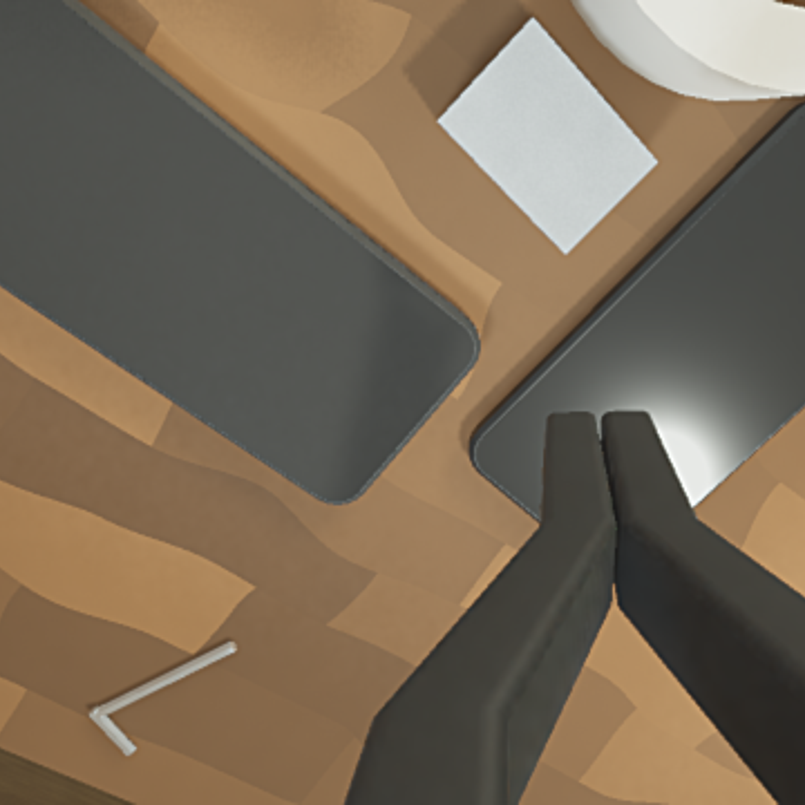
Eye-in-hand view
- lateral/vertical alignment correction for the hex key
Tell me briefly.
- About 13.6 cm left and 14.6 cm down.
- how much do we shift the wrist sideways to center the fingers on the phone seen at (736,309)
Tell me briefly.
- Approximately 5.4 cm right.
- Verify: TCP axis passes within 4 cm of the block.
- yes
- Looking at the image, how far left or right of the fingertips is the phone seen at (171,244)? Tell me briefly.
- Just about 10.4 cm left.
